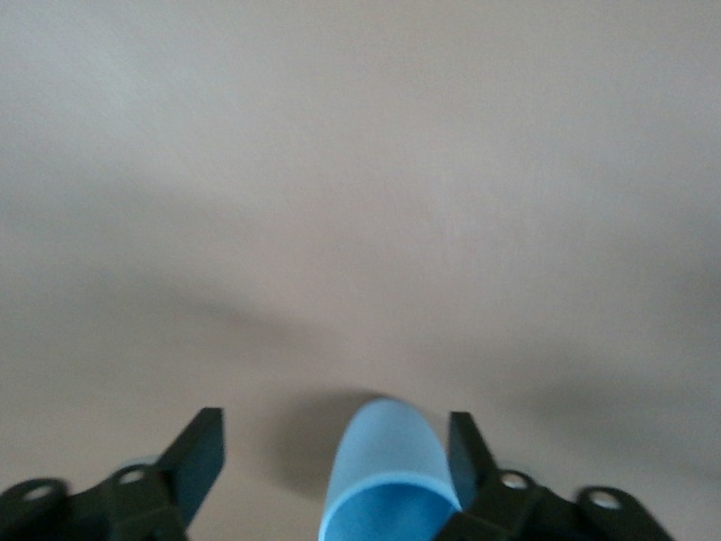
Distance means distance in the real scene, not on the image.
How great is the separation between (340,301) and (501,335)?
0.363 feet

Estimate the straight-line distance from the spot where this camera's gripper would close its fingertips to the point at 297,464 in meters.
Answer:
0.160

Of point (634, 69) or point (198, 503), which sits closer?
point (198, 503)

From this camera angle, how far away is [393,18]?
0.879ft

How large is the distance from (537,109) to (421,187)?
0.088 m

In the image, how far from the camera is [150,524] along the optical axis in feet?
0.286

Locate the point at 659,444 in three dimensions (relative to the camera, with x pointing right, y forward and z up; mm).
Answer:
(209, 306, -120)

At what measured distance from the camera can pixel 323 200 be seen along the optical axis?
281 mm

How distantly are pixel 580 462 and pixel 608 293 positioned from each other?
0.399 feet

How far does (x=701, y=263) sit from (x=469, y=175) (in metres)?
0.168

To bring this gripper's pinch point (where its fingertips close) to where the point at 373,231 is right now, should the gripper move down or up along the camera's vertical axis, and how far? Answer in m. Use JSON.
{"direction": "up", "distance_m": 0.091}

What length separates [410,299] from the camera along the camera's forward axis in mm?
291

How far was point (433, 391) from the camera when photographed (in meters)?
0.298

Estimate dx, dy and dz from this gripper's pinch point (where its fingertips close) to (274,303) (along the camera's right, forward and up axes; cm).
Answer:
(-4.9, 12.5, 4.3)

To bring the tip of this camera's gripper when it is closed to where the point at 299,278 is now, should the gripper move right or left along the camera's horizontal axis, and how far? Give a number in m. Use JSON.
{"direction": "left", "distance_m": 0.032}

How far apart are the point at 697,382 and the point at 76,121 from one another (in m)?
0.448

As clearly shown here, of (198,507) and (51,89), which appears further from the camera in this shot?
(51,89)

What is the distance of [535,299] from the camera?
29.1 cm

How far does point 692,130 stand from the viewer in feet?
0.914

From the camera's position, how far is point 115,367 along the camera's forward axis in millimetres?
293

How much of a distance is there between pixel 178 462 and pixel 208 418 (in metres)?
0.025

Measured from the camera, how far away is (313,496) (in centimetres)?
30.7

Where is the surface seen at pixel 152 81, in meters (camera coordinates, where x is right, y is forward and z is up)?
(-0.132, 0.270, 0.121)

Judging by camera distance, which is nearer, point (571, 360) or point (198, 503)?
point (198, 503)

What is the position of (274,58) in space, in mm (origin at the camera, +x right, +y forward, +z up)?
(-56, 270, 135)
